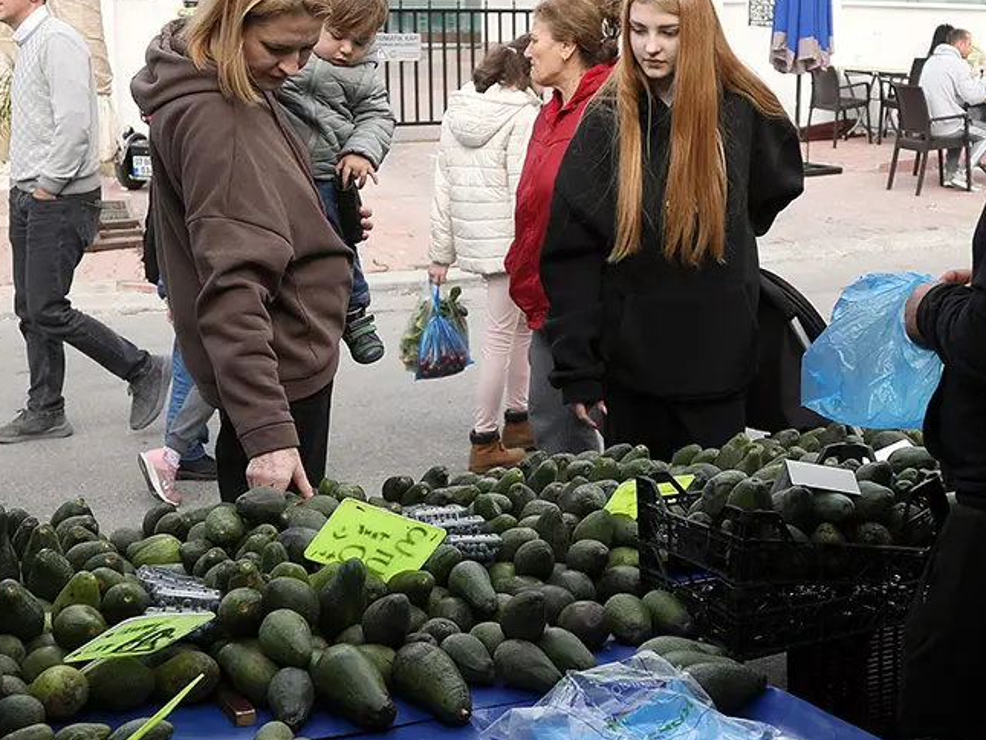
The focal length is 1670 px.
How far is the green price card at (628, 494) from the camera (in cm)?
380.9
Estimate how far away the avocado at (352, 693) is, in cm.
289.8
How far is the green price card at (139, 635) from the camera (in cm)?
293.4
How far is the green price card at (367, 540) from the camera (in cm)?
339.8
